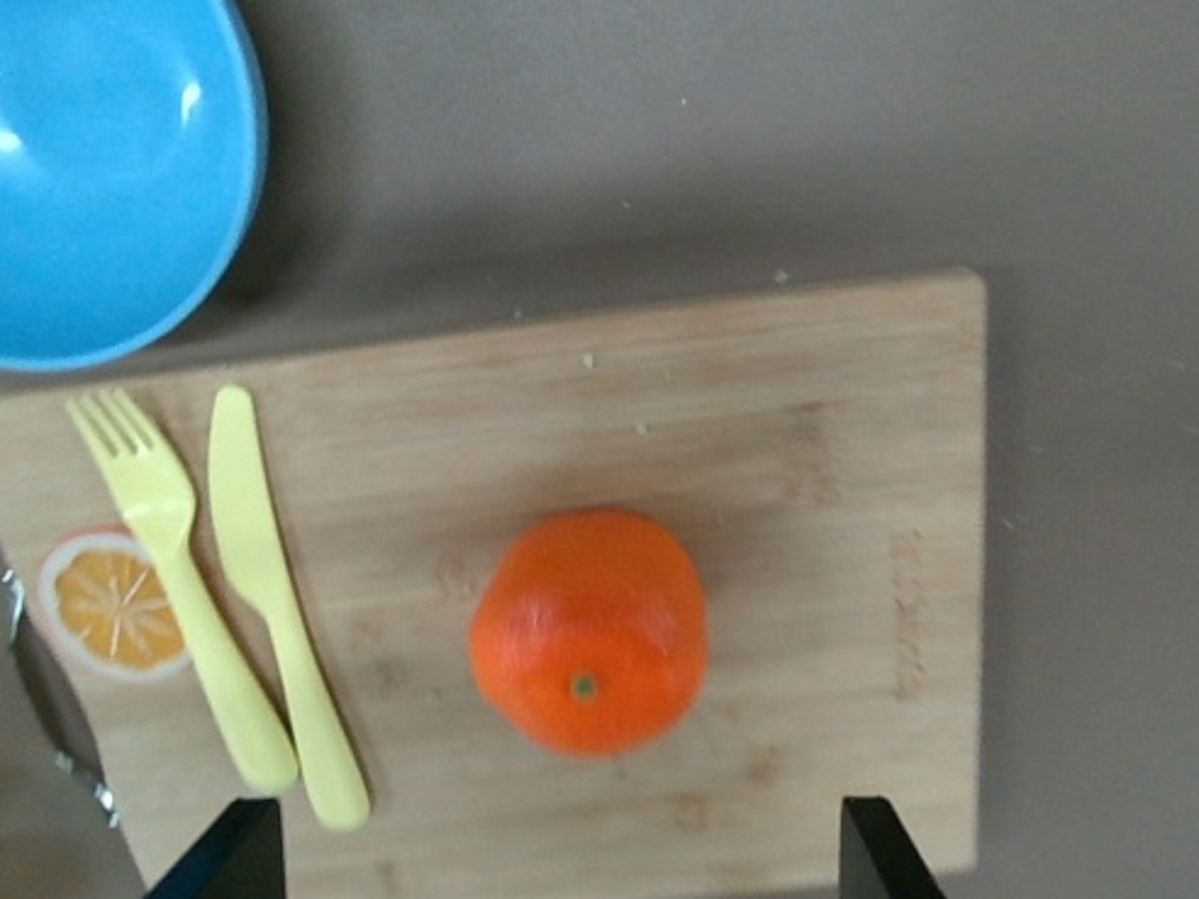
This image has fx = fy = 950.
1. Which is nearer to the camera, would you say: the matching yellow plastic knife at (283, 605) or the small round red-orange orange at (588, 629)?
the small round red-orange orange
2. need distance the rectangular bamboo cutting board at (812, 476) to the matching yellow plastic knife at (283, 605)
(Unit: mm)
184 millimetres
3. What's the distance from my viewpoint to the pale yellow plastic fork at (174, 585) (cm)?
31.5 centimetres
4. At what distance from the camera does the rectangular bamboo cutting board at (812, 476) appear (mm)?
310 millimetres
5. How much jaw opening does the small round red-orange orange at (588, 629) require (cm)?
7.2 centimetres
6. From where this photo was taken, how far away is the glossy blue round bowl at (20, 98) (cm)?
26.6 centimetres
